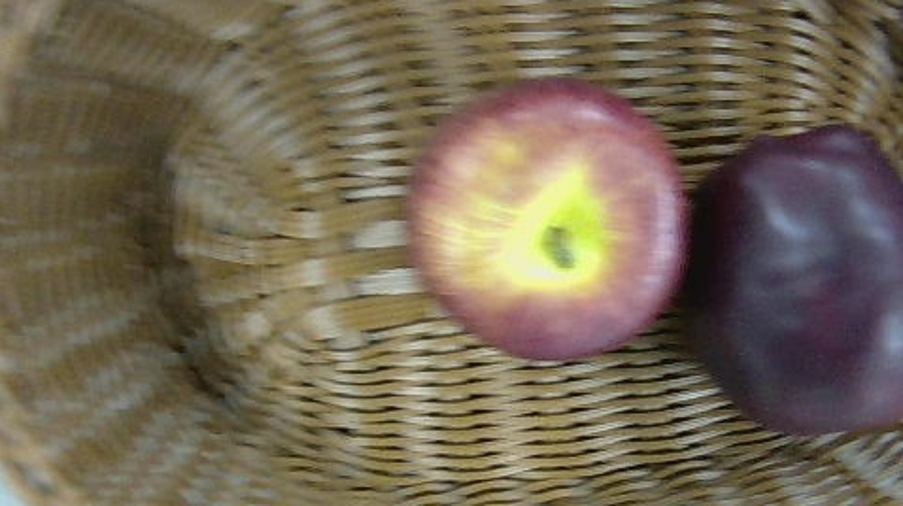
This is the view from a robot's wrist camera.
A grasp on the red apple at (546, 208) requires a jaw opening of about 3 inches.
